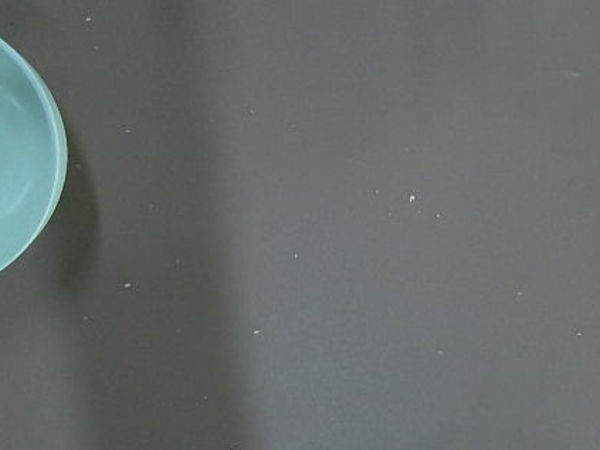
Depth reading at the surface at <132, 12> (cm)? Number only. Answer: 35.1
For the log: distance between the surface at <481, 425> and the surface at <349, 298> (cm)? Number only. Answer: 10.4
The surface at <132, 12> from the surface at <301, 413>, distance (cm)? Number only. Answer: 24.4
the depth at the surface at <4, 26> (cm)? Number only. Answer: 35.4
